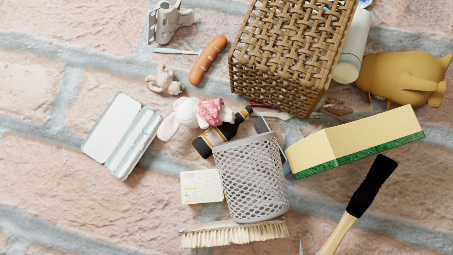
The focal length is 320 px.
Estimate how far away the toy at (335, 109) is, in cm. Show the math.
Opposite edges: (319, 108), (350, 121)
Physical size across the view ≈ 9.0 cm
Size in the image = √((350 - 319)² + (121 - 108)²) = 34 px
Depth = focal length · physical size / size in the image = 320 · 9.0 / 34 = 84.7 cm
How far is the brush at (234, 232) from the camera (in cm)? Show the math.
Opposite edges: (181, 237), (286, 226)
Physical size across the view ≈ 26.0 cm
Size in the image = √((286 - 181)² + (237 - 226)²) = 106 px
Depth = focal length · physical size / size in the image = 320 · 26.0 / 106 = 78.5 cm
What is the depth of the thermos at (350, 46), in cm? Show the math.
Opposite edges: (368, 10), (342, 83)
Physical size across the view ≈ 19.7 cm
Size in the image = √((368 - 342)² + (83 - 10)²) = 77 px
Depth = focal length · physical size / size in the image = 320 · 19.7 / 77 = 81.9 cm
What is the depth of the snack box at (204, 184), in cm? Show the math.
Opposite edges: (180, 186), (222, 186)
Physical size across the view ≈ 10.7 cm
Size in the image = 222 - 180 = 42 px
Depth = focal length · physical size / size in the image = 320 · 10.7 / 42 = 81.5 cm
